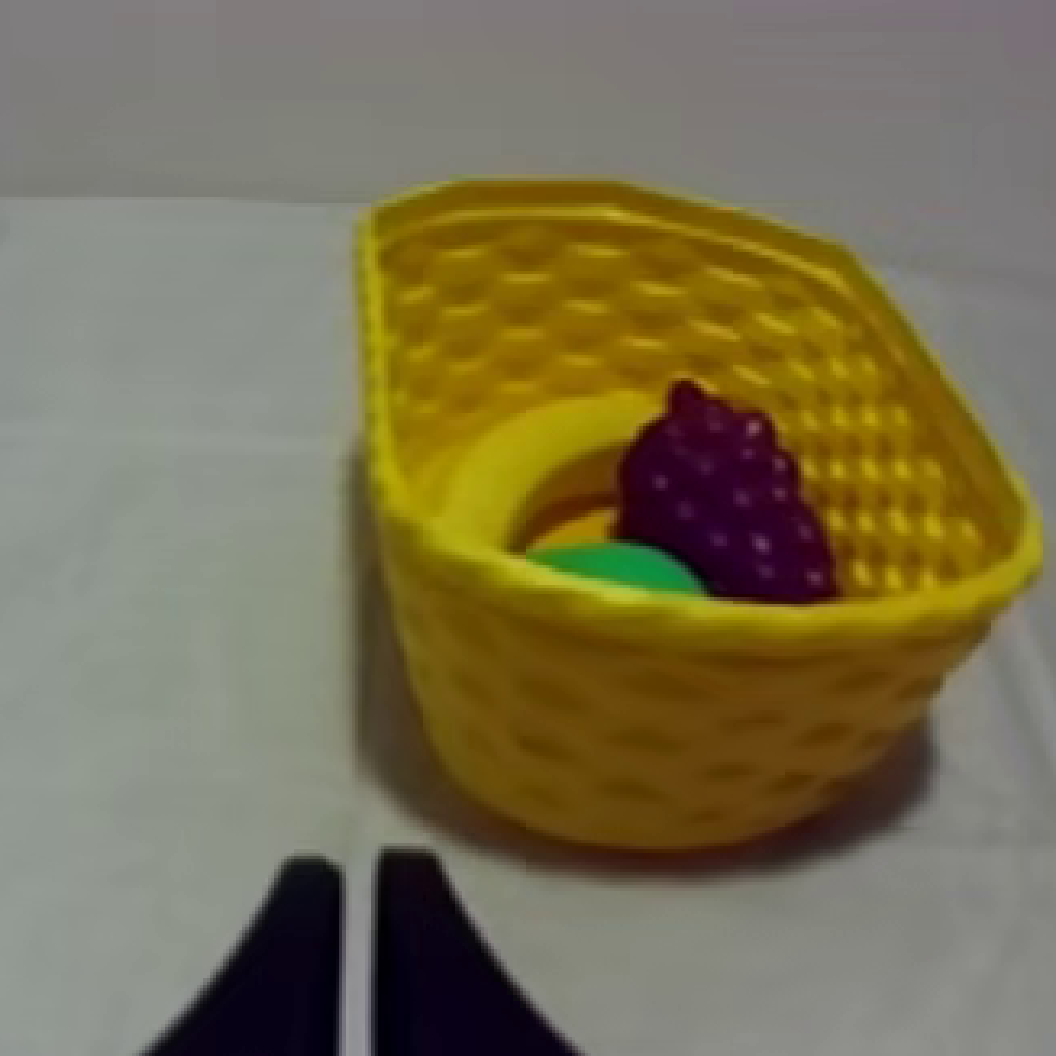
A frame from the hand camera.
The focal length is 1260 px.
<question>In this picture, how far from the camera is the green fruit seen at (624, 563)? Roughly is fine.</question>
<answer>14 in</answer>
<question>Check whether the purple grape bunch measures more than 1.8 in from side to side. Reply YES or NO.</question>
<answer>YES</answer>
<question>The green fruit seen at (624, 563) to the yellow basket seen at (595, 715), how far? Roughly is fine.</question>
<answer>4 in</answer>
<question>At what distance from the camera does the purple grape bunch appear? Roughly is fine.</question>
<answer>15 in</answer>
